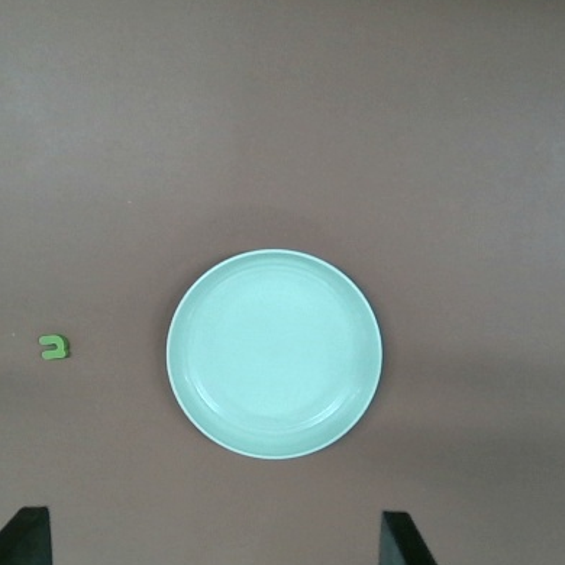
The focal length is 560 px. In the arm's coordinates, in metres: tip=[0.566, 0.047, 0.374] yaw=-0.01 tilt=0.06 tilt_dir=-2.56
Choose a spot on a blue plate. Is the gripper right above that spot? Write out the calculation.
Blue plate: pixel (274, 342)
Where the gripper would land: (261, 323)
Offset right in the image ≈ 0.012 m
Offset up in the image ≈ -0.018 m
Image right, in the arm's axes = (cos(yaw), sin(yaw)) = (cos(-0.01), sin(-0.01)) = (1.000, -0.010)
Image up, in the arm's axes = (-sin(yaw), cos(yaw)) = (0.010, 1.000)
Move = offset right × image right + offset up × image up = 0.012 × (1.000, -0.010) + (-0.018) × (0.010, 1.000) = (0.012, -0.018) m
Target = tip + move = (0.566, 0.047) + (0.012, -0.018) = (0.578, 0.029) m
Distance to move = √(0.012² + (-0.018)²) = 0.022 m
Lined up (within 0.02 m)? 0.022 ≥ 0.02, so no
